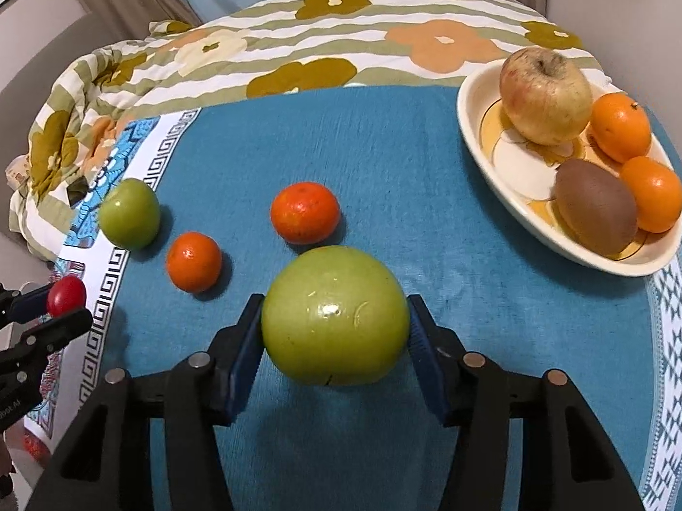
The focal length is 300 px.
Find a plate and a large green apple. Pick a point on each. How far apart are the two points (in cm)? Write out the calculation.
Plate: at (518, 167), depth ~ 17.1 cm
Large green apple: at (334, 321), depth ~ 8.8 cm
Difference in the image plane ~ 14.2 cm
Depth difference = 17.1 - 8.8 = 8.3 cm
Total distance = sqrt(difference in the image plane**2 + depth difference**2) = sqrt(14.2**2 + 8.3**2) = 16.4 cm
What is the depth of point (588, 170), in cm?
12.4
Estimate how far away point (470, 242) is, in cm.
15.8
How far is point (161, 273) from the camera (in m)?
0.187
